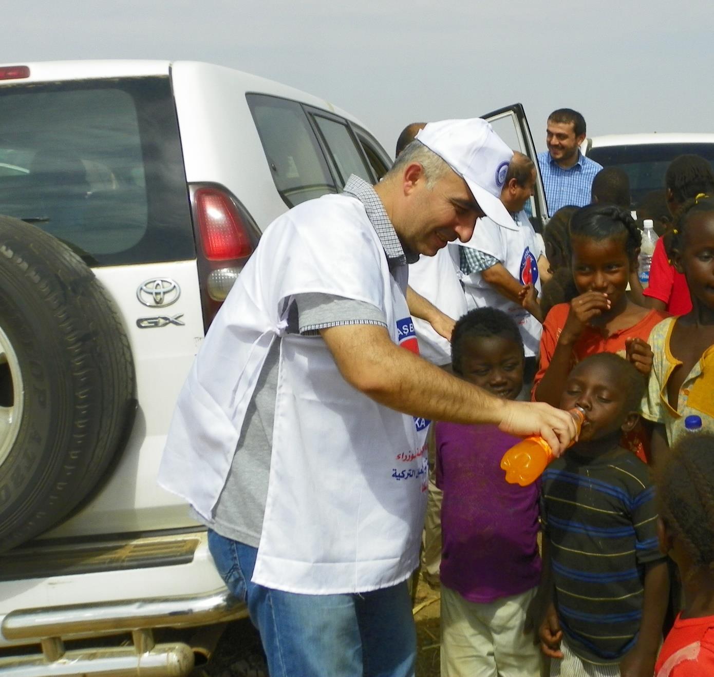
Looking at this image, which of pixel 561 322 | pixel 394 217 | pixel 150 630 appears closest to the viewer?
pixel 394 217

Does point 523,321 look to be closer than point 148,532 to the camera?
No

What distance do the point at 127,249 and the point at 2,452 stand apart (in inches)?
28.9

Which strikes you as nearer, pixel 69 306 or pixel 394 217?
pixel 394 217

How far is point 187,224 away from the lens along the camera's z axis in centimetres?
290

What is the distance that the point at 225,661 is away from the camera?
10.9 ft

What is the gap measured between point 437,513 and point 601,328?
53.1 inches

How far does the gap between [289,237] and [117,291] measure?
0.99m

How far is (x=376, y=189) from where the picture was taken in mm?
2273

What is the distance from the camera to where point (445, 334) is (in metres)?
3.61

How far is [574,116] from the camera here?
6559 mm

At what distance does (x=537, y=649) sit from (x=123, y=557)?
1.37 m

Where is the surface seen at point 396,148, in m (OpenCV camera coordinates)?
(0.23, -1.09, 5.19)

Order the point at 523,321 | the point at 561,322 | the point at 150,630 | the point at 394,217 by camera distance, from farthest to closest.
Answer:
the point at 523,321 > the point at 561,322 > the point at 150,630 > the point at 394,217

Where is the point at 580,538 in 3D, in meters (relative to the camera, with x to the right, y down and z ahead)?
(0.66, 0.59, 2.68)

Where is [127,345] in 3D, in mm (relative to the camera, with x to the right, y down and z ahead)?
(-718, 21, 2824)

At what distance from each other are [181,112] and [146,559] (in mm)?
1439

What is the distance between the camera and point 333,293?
1961 millimetres

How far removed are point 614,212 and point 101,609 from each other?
85.5 inches

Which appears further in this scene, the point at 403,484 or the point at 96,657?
the point at 96,657

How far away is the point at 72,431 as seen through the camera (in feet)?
8.64

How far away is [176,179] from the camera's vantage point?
9.64 feet

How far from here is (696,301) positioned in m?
2.91
